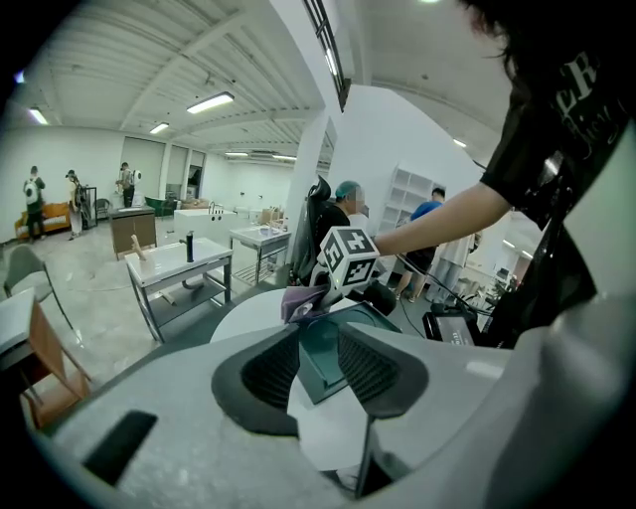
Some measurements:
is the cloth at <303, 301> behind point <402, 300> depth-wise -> no
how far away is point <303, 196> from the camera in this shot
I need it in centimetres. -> 197.5
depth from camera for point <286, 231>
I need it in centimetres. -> 207.0
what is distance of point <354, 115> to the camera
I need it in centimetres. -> 228.5
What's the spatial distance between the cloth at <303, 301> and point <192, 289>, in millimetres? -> 1252
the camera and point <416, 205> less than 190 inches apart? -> yes
